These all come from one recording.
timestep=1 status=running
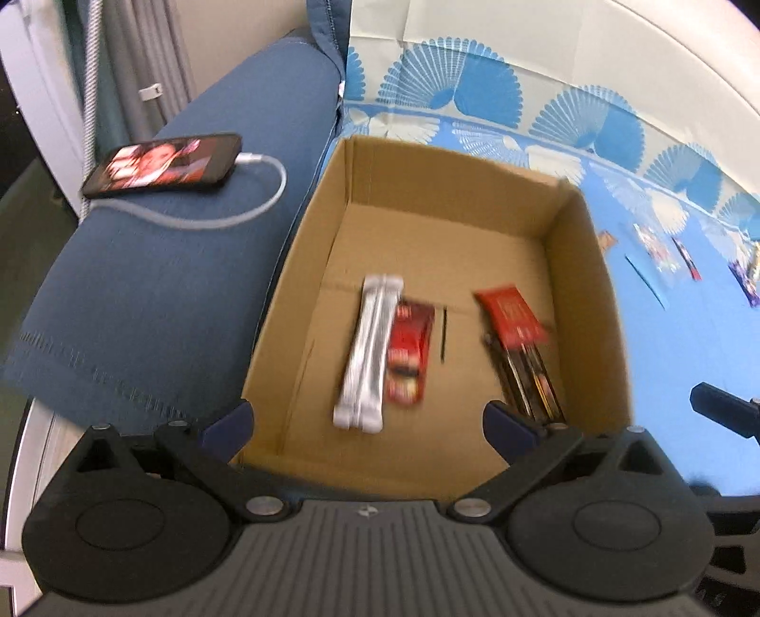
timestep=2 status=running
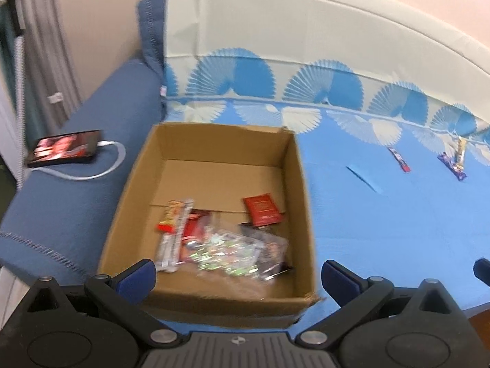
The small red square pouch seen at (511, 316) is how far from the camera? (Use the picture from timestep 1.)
34.7 centimeters.
